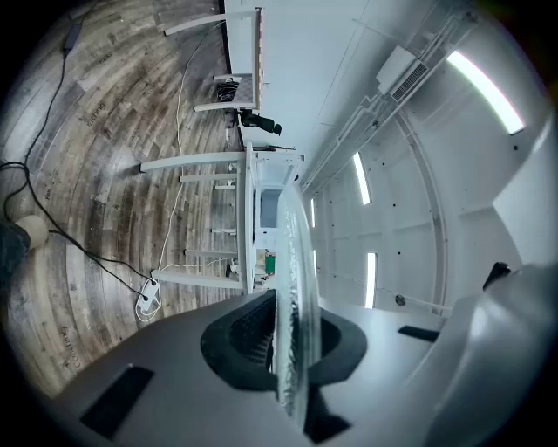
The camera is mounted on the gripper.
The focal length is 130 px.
Can you measure pixel (347,206) to pixel (234,244) in cm?
Roughly 371 centimetres.
At what distance from the camera does pixel (347,206) appear in cm?
Roughly 412 centimetres.
how far away is pixel (305,143) from the camera in this shot
Report lengths in cm.
Roughly 369 centimetres.
Camera-to-pixel (234,244) range in cm?
Roughly 312 centimetres.
How far away from the viewer does pixel (194,114) sit in cm?
Roughly 105 centimetres.
Estimate depth: pixel (373,181). Report lengths in cm.
Roughly 297 centimetres.
